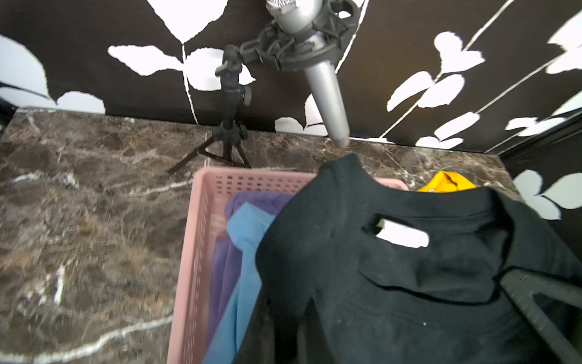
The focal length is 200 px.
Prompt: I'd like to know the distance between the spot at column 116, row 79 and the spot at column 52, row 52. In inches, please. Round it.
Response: 3

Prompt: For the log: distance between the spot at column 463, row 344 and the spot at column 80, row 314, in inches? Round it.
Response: 15

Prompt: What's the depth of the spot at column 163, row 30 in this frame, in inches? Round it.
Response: 11

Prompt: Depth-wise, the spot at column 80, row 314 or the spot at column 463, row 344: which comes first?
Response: spot at column 463, row 344

